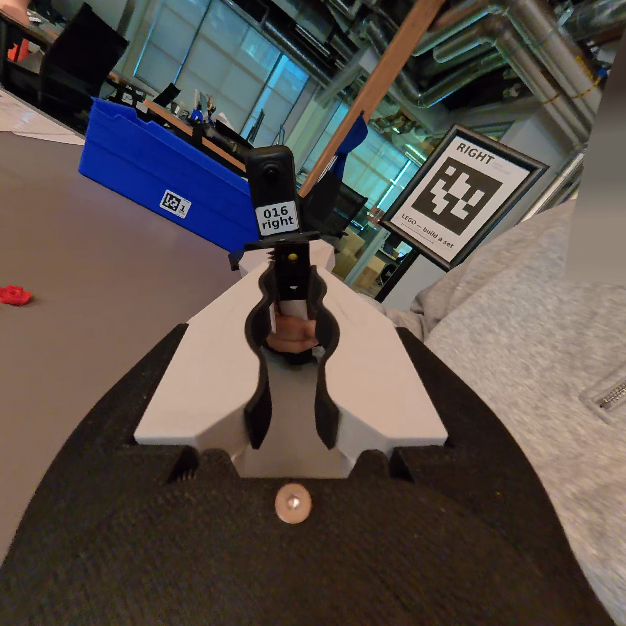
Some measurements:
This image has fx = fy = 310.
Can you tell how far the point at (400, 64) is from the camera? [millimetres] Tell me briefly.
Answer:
The z-distance from the camera to the point at (400, 64) is 2452mm.
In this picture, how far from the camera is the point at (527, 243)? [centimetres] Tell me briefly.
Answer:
The distance between the lens and the point at (527, 243) is 33.3cm.
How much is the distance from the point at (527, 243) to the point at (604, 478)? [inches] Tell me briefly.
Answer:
The actual distance between the point at (527, 243) and the point at (604, 478) is close to 9.0in.
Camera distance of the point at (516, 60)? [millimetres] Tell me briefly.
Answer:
Relative to the camera, the point at (516, 60) sits at a depth of 2216mm.
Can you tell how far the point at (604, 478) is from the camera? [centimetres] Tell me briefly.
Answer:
From where the picture was taken, the point at (604, 478) is about 19.1cm away.
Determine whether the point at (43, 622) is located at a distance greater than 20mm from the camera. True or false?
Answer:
true
